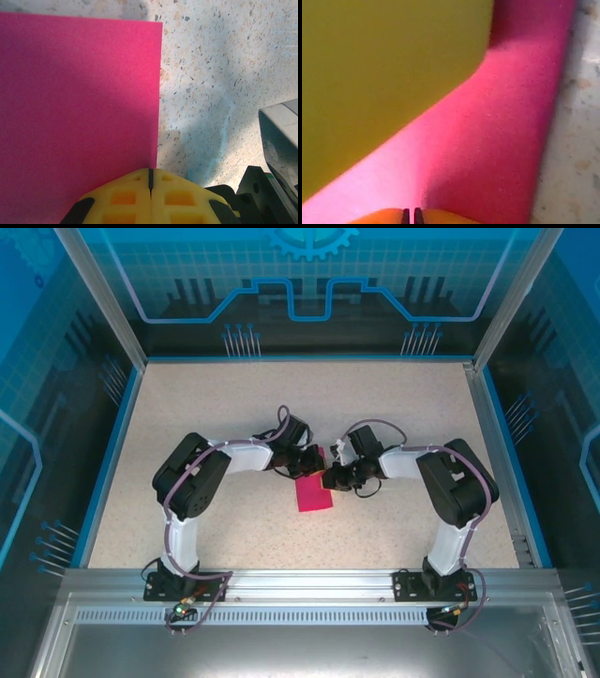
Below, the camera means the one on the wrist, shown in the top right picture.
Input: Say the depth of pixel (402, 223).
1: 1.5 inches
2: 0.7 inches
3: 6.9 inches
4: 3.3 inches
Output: 4
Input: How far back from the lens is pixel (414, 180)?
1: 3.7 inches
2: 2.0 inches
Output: 1
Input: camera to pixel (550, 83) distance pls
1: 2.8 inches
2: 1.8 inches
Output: 1
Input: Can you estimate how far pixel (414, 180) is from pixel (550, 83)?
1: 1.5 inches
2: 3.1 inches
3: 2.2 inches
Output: 1
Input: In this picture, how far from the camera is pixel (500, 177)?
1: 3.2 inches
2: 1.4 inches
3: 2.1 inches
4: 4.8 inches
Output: 1
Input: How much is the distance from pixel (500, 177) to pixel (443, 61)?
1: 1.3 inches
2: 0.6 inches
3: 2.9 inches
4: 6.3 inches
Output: 1
